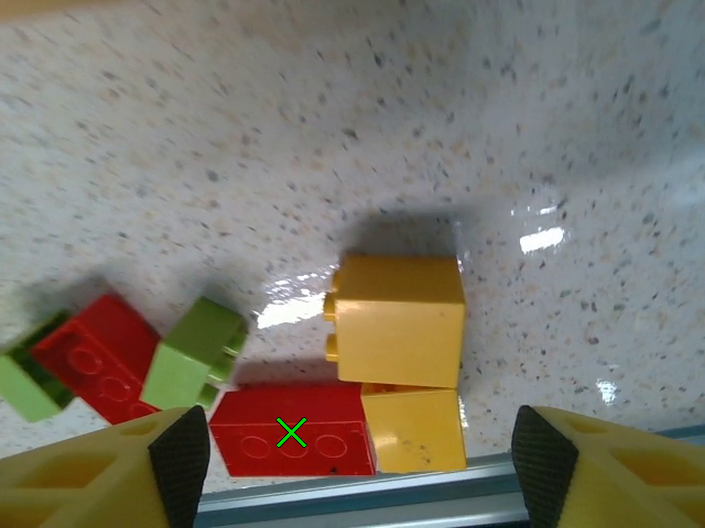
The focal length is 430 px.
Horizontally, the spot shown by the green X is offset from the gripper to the left.
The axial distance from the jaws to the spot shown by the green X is 54 millimetres.
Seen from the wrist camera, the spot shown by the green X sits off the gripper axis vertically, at 60 millimetres down.
